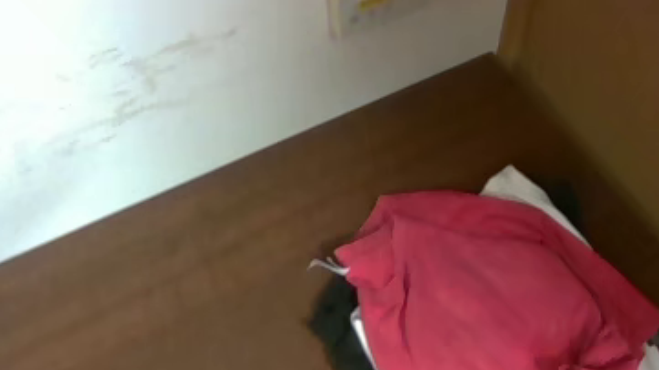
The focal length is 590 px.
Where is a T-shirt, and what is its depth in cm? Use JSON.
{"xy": [508, 323], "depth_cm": 57.5}
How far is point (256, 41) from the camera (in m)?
0.575
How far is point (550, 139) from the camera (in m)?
0.716
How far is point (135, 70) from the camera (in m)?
0.532
